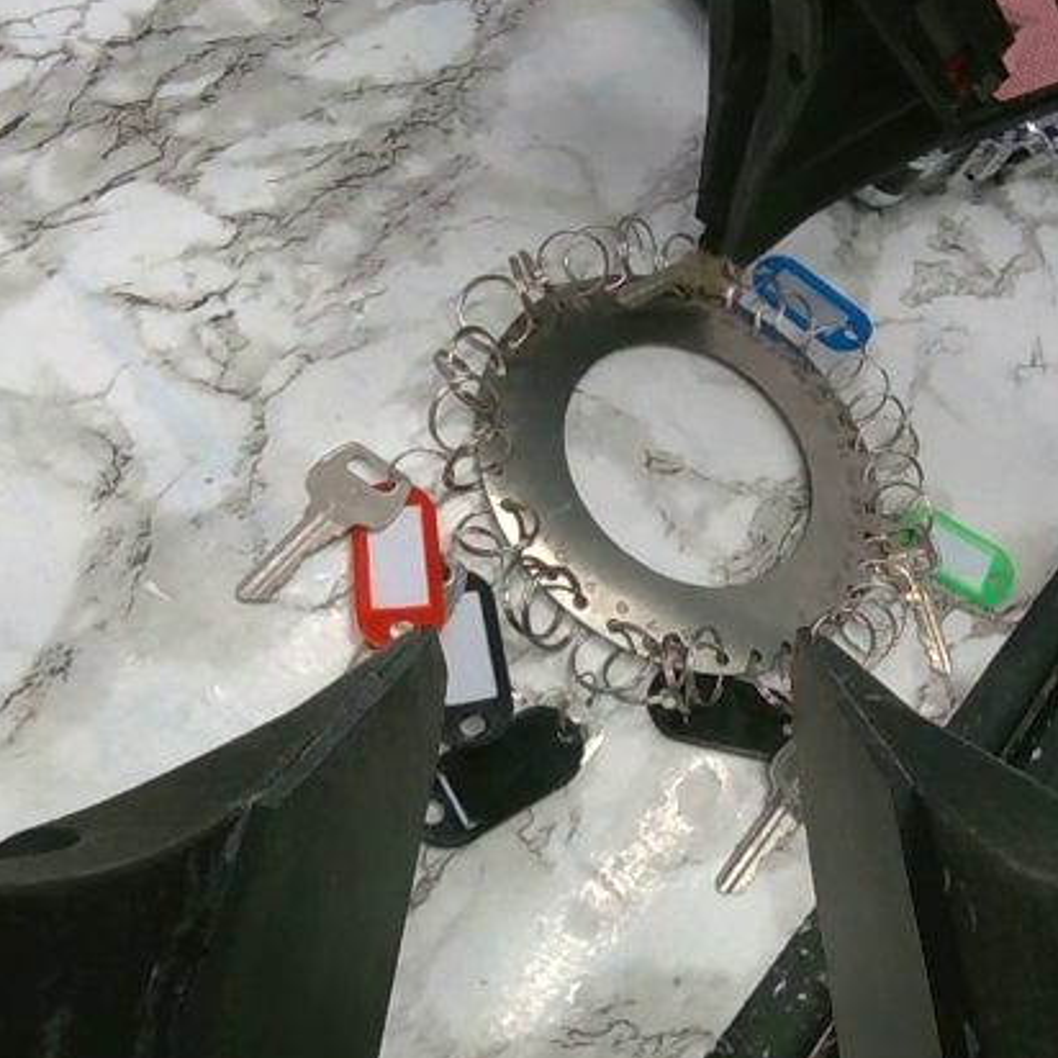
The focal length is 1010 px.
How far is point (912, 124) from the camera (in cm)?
30.2
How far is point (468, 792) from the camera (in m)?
0.244
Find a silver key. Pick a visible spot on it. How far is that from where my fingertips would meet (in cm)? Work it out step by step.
Where the fingertips would meet: pixel (616, 660), depth: about 14.9 cm
Silver key: pixel (347, 502), depth: about 26.3 cm
Ahead = object depth - fingertip depth = 26.3 - 14.9 = 11.4 cm
Right of the fingertips: about -7.5 cm
Down from the fingertips: about -2.7 cm
Straight-line distance = sqrt(ahead^2 + right^2 + down^2) = sqrt(11.4^2 + (-7.5)^2 + (-2.7)^2) = 13.9 cm
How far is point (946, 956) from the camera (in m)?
0.072
